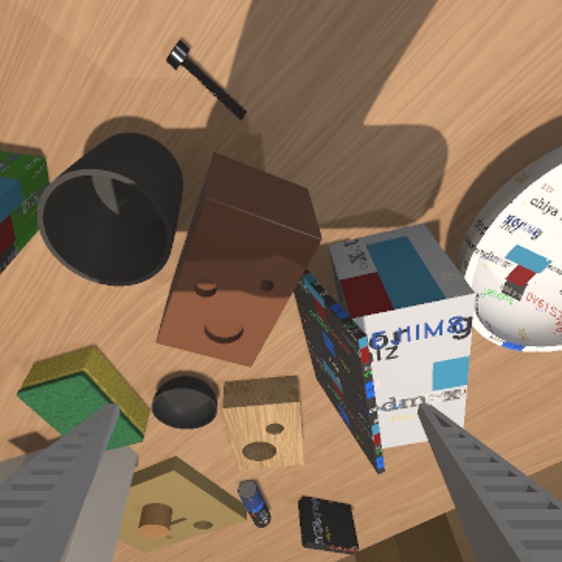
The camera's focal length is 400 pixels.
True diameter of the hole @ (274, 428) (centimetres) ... 1.5
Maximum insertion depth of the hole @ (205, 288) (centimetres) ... 0.6
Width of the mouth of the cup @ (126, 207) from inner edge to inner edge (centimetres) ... 5.3
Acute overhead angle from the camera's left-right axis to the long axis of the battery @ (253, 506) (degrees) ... 79
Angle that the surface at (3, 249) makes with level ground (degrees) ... 90
